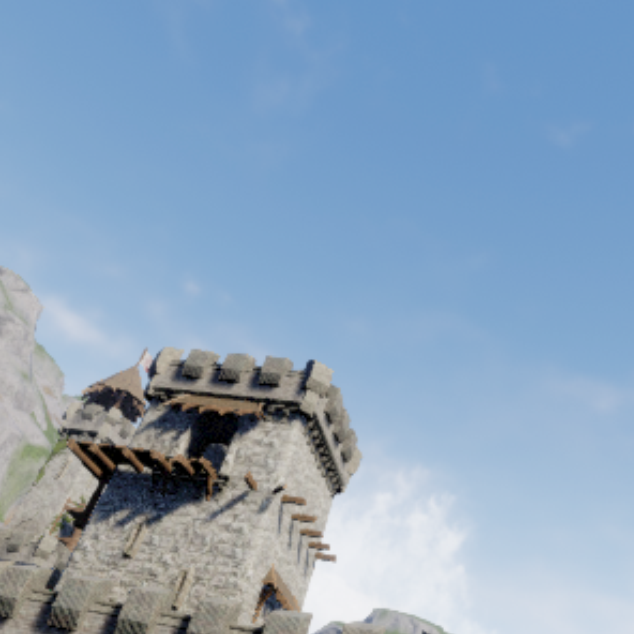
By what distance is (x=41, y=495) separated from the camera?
79.8 metres

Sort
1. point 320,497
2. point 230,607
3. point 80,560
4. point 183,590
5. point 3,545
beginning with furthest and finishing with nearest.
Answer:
point 3,545 > point 320,497 > point 80,560 > point 183,590 > point 230,607

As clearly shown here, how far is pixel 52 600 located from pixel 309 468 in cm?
1587

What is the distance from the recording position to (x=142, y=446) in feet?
139

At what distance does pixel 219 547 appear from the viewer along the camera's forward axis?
37.3 metres

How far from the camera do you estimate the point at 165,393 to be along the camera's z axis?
44.2 metres

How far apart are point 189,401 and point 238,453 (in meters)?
4.63

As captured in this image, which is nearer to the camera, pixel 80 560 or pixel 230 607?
pixel 230 607

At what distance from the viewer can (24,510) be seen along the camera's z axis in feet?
260

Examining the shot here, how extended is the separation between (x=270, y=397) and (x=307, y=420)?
2.56 m

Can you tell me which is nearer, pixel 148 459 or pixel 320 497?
pixel 148 459

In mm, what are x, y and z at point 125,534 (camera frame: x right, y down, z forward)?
(-9674, 11324, 39087)

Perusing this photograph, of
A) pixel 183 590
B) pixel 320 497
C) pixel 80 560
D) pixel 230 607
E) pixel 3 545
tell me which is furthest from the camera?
pixel 3 545

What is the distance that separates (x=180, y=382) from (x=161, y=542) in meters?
9.77

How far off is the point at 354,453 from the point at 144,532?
52.6 ft

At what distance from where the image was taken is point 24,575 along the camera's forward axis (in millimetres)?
31764

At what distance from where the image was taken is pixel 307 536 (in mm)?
43636

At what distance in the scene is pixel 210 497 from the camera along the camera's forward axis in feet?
129

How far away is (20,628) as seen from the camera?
30.9m

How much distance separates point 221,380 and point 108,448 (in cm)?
714

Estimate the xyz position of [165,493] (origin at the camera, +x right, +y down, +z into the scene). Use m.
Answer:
(-7.85, 9.55, 40.06)

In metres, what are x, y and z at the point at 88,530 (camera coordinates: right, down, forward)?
(-11.70, 11.21, 39.80)

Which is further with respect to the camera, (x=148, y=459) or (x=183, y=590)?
(x=148, y=459)
